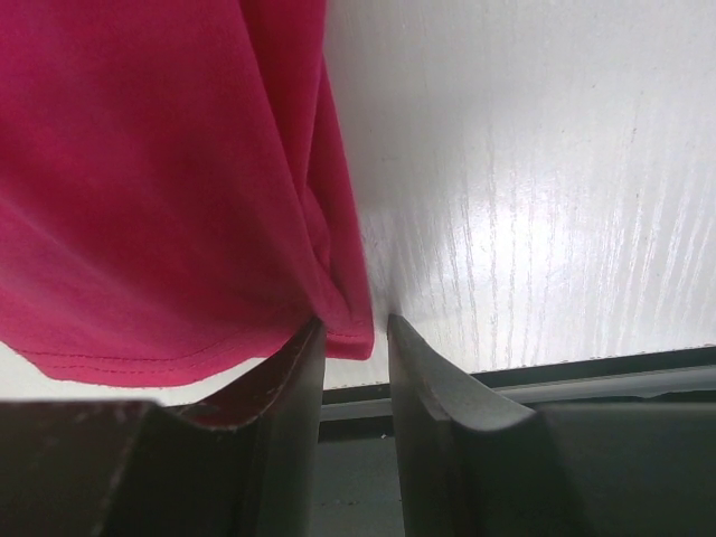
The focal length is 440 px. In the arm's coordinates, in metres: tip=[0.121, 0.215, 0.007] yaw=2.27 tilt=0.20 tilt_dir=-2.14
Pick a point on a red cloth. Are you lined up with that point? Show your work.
Red cloth: at (180, 226)
Where the gripper would land: (354, 315)
Gap right in the picture ≈ -0.046 m
Gap up in the picture ≈ 0.041 m
Picture right, in the arm's axes = (cos(yaw), sin(yaw)) = (cos(2.27), sin(2.27)) = (-0.644, 0.765)
Picture up, in the arm's axes = (-sin(yaw), cos(yaw)) = (-0.765, -0.644)
Move = gap right * picture right + gap up * picture up = -0.046 * (-0.644, 0.765) + 0.041 * (-0.765, -0.644) = (-0.002, -0.062) m
New position = tip + move = (0.121, 0.215) + (-0.002, -0.062) = (0.119, 0.153) m
Distance to move = sqrt((-0.002)^2 + (-0.062)^2) = 0.062 m
Lined up (within 0.02 m)? 0.062 >= 0.02, so no
